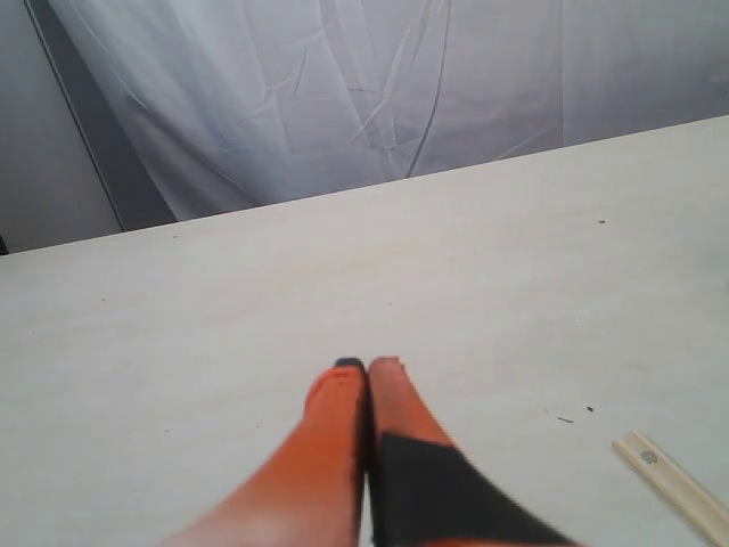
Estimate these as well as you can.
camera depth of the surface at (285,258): 57.1 cm
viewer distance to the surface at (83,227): 103.4 cm
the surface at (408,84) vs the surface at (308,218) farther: the surface at (408,84)
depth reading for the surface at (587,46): 75.7 cm
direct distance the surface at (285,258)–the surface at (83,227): 63.4 cm
